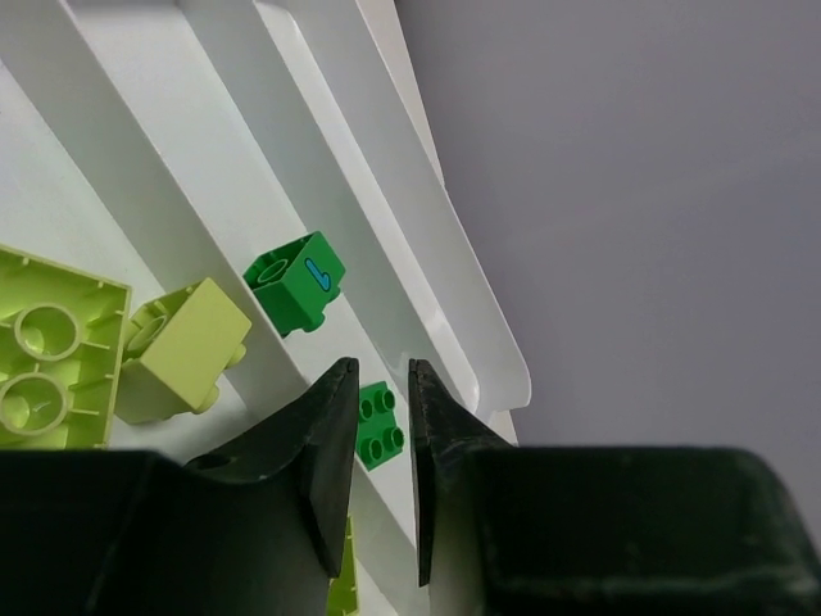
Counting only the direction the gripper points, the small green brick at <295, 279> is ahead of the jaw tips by 0.031 m.
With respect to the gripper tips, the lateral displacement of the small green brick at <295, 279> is 0.029 m to the left.
